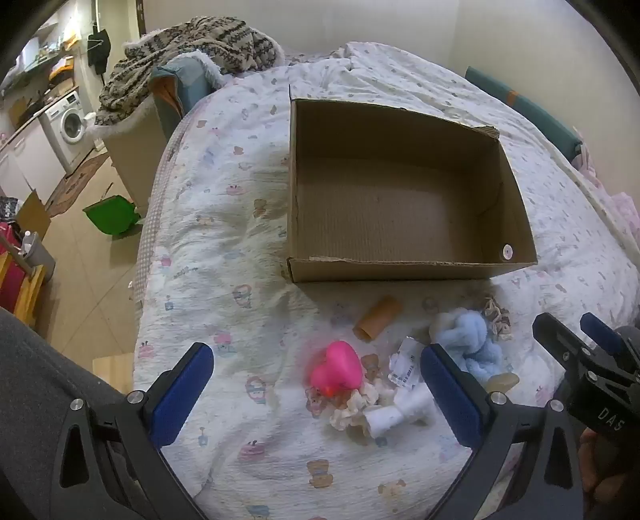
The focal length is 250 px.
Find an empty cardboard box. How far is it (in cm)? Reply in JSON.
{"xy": [516, 224], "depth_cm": 23.0}
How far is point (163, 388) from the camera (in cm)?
6.6
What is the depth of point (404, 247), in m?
0.29
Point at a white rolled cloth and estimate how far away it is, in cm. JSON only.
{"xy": [396, 416], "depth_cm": 15.6}
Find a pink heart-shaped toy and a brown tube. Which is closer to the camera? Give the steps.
Pink heart-shaped toy: at (340, 370), depth ≈ 18.2 cm
Brown tube: at (378, 318), depth ≈ 24.1 cm
Comparison: 18.2 < 24.1
Closer: pink heart-shaped toy
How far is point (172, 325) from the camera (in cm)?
21.3
